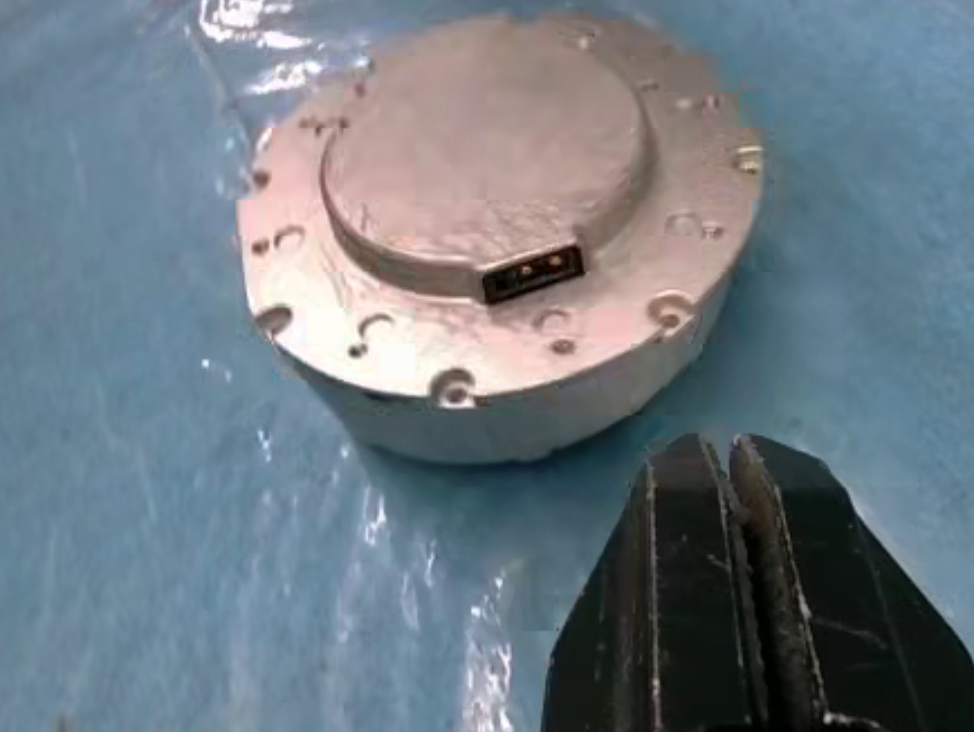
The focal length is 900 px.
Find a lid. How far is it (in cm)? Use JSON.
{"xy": [483, 158], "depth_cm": 16.0}
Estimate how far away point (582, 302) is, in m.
0.149
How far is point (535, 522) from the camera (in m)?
0.159
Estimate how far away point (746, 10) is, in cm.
23.2
